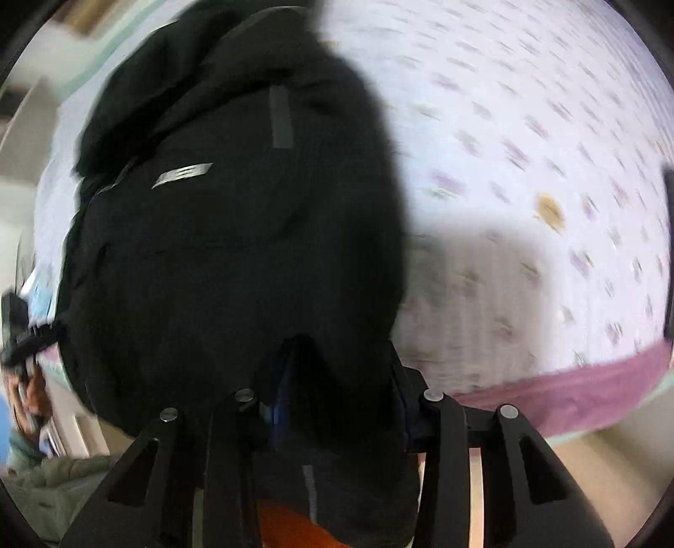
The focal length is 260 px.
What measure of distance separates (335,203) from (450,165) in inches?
3.25

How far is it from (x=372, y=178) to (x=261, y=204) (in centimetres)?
6.0

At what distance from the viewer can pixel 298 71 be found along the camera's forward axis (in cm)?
13.1

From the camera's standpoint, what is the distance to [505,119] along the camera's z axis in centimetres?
13.1

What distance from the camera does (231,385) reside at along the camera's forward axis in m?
0.13

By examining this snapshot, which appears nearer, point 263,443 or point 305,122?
point 263,443

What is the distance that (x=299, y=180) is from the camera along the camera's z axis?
129 millimetres

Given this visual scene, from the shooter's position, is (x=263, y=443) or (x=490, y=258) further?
(x=490, y=258)

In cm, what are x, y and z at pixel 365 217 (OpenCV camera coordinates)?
(1.3, -3.2, 12.2)

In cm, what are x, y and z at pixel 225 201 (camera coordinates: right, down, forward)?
(-6.5, -4.8, 13.5)

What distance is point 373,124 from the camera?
12.7cm

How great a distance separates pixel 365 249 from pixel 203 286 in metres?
0.09

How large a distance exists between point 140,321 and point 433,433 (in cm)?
18.1

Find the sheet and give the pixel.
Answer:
(527,148)

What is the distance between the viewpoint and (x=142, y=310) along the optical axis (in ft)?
0.46

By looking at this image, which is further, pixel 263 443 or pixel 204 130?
pixel 204 130

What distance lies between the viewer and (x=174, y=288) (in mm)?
138

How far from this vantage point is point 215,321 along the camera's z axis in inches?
5.23
